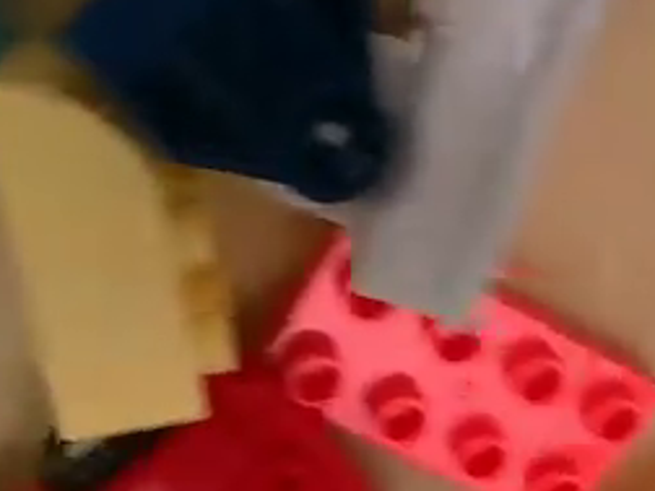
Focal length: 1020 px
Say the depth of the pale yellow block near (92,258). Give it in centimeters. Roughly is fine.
13 centimeters.
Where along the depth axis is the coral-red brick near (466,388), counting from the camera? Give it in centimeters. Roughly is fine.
17 centimeters.
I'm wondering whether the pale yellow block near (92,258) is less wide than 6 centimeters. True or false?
True.
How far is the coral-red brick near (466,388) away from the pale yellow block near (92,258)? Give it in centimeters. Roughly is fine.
7 centimeters.
